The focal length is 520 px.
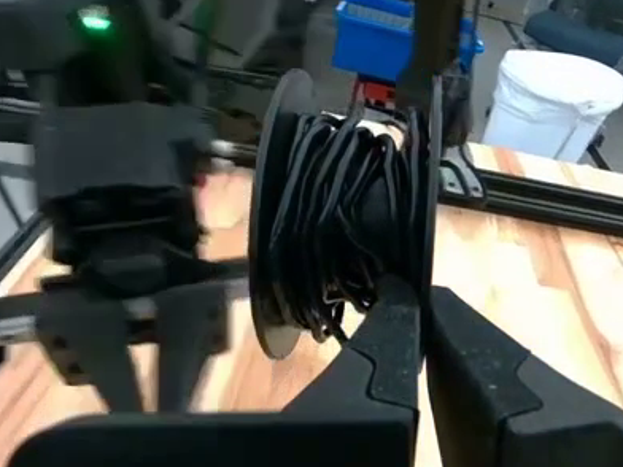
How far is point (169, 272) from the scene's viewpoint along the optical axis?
221mm

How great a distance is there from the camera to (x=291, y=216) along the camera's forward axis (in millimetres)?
125

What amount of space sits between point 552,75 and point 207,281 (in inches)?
65.72

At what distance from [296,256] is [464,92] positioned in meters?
0.486

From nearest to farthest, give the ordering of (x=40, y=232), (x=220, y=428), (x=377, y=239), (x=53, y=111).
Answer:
(x=220, y=428)
(x=377, y=239)
(x=53, y=111)
(x=40, y=232)

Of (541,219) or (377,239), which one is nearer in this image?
(377,239)

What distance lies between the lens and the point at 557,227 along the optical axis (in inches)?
24.51

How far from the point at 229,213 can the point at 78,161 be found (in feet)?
1.205

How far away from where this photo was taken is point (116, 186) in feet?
0.614

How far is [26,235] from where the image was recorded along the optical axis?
489 mm

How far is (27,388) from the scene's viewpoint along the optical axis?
0.379 m

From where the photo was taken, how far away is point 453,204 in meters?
0.626

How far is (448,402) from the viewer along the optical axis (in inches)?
3.10

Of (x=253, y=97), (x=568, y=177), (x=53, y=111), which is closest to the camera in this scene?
(x=53, y=111)

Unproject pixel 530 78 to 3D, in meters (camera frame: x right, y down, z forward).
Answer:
(0.704, -0.499, 1.563)

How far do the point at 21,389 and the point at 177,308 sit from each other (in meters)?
0.231

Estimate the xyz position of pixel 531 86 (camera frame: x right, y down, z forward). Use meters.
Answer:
(0.704, -0.471, 1.554)

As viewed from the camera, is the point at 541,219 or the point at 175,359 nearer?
the point at 175,359

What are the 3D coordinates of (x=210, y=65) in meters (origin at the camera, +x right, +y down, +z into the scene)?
(-0.052, -0.089, 0.275)

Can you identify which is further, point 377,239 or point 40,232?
point 40,232

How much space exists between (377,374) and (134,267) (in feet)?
0.542

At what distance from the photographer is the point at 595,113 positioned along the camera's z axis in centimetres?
156.0

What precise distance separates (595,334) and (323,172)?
1.561 feet
